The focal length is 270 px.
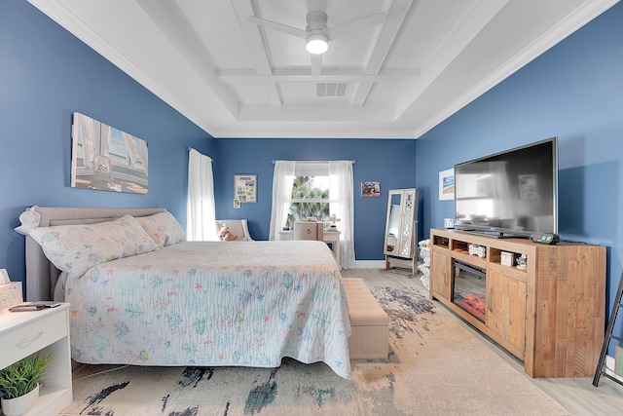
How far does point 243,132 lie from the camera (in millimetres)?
4984

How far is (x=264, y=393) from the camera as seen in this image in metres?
1.65

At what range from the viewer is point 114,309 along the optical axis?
5.61 feet

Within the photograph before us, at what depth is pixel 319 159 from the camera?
5.13 m

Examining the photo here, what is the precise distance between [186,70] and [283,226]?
9.81 ft

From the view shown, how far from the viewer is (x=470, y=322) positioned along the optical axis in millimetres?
2549

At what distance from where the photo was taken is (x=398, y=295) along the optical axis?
3.48 meters

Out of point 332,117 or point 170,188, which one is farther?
point 332,117

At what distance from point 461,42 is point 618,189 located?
160 centimetres

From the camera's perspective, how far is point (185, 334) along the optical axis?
5.66ft

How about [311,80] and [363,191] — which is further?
[363,191]

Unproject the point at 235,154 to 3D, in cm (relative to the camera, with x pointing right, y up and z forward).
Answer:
(-145, 101, 512)

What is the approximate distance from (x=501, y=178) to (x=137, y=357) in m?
3.15

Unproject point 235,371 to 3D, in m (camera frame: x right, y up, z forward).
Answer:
(-0.53, -1.12, 1.86)

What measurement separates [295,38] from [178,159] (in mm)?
2182

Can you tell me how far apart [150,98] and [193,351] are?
8.84ft

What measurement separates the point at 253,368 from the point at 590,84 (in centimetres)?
312

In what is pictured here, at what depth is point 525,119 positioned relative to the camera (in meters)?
2.50

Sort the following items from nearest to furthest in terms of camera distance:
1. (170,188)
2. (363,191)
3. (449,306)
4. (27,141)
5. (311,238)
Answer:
(27,141) < (449,306) < (170,188) < (311,238) < (363,191)

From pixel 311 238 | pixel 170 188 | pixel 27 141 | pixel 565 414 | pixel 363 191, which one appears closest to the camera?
pixel 565 414

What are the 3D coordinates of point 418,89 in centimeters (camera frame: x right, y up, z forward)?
(133, 149, 338)

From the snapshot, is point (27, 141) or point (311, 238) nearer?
point (27, 141)

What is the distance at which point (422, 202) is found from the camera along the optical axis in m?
4.84
